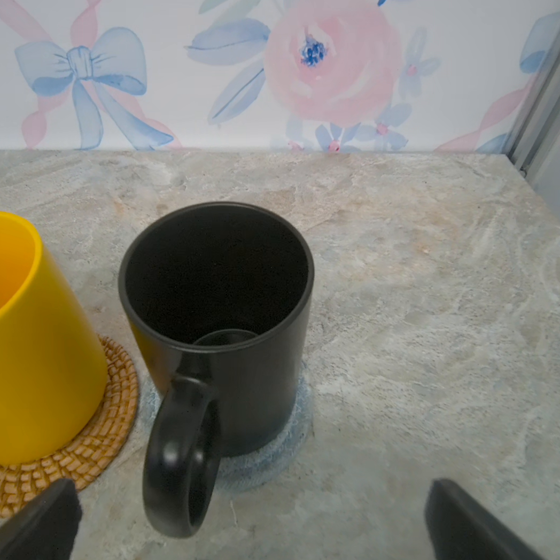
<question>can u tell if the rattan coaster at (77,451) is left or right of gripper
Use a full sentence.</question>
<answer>From the hand's current position, the rattan coaster at (77,451) is to the left.</answer>
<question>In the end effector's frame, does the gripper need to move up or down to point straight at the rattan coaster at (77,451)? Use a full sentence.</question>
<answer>To aim directly at the rattan coaster at (77,451), the end effector must shift, in its own frame, down.</answer>
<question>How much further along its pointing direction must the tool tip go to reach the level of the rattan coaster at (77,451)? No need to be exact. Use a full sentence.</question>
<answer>Projected onto the approach axis, the distance from the fingertips to the rattan coaster at (77,451) comes to 3 inches.</answer>
